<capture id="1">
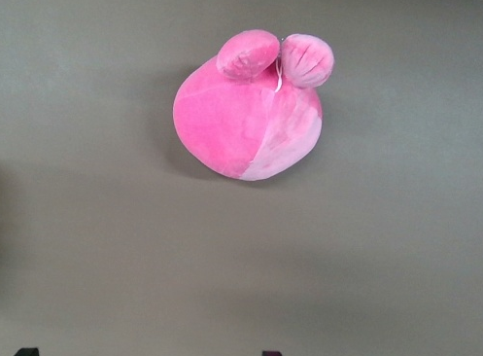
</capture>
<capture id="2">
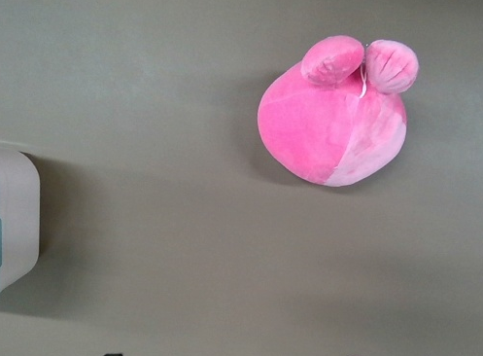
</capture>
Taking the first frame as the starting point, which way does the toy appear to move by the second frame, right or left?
right
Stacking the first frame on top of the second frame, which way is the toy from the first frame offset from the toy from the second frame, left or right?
left
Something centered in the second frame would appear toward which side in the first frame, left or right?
left
